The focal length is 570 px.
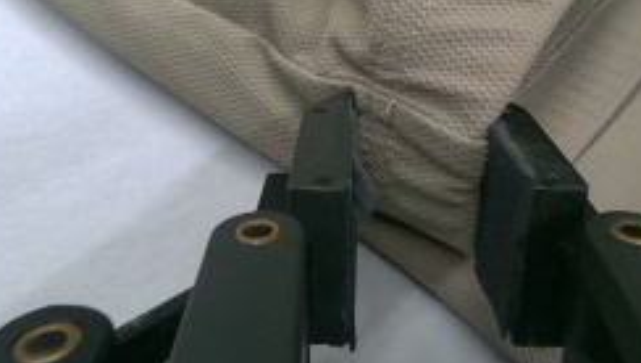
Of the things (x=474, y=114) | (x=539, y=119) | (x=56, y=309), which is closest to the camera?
(x=56, y=309)

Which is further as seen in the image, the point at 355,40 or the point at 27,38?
the point at 27,38

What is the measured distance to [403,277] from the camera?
108 mm

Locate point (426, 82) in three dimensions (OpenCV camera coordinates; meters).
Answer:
(0.017, -0.016, 0.090)

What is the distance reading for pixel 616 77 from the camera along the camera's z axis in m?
0.136

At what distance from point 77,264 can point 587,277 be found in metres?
0.085

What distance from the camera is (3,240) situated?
107 mm

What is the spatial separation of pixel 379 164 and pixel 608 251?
4.1cm

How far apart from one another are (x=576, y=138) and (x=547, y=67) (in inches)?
0.74

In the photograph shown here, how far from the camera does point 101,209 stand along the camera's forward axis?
111 millimetres

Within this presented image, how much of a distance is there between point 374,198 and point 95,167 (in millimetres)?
56

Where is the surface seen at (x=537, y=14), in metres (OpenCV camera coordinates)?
(0.036, -0.028, 0.090)

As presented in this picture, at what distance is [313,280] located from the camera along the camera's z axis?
0.075 metres

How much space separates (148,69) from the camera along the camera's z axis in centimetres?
11.3

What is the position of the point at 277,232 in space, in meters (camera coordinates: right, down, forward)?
(-0.005, 0.006, 0.070)

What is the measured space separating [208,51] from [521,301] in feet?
0.219

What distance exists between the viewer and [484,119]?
0.284 feet

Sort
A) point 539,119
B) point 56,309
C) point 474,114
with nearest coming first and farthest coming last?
point 56,309, point 474,114, point 539,119

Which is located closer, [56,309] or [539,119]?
[56,309]

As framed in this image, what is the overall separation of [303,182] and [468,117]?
0.099 ft

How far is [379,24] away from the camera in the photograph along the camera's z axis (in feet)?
0.309

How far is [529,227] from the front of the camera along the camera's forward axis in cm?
7.3

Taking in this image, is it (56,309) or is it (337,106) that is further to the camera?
(337,106)
